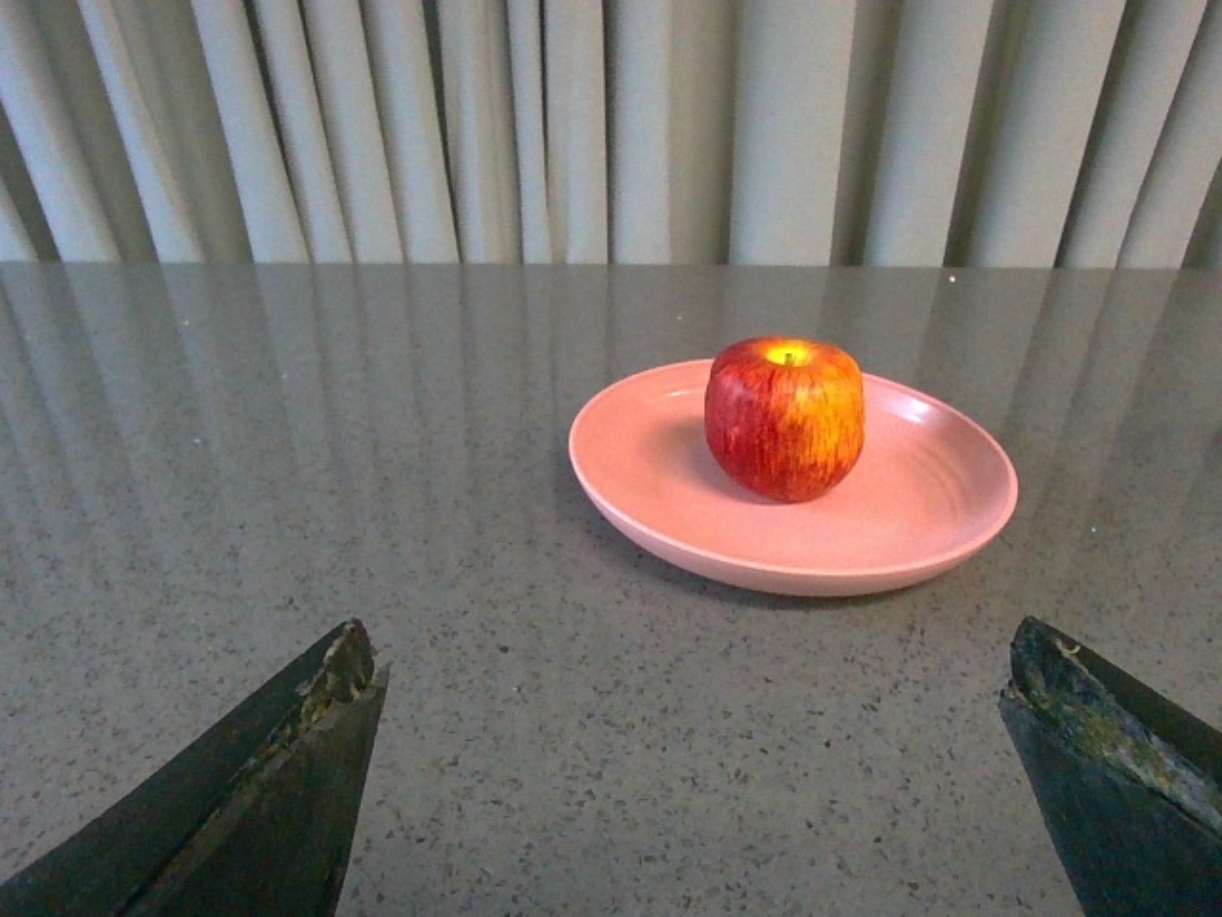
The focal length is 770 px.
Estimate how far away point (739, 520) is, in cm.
33.1
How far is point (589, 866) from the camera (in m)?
0.196
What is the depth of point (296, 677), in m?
0.084
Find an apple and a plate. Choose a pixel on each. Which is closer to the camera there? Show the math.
Apple: at (783, 396), depth ≈ 30.5 cm
Plate: at (927, 495), depth ≈ 34.3 cm
Comparison: 30.5 < 34.3
Answer: apple
